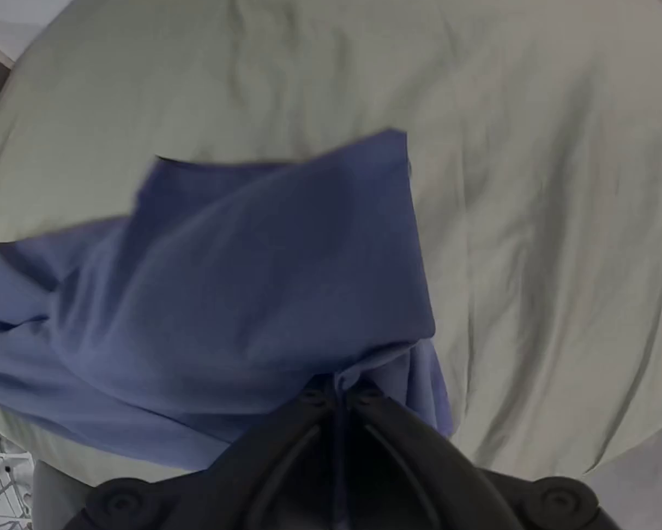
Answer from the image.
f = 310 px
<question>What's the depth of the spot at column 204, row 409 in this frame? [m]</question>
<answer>0.147</answer>
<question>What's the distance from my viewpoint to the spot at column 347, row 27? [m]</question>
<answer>0.190</answer>
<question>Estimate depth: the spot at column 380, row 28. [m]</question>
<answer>0.184</answer>
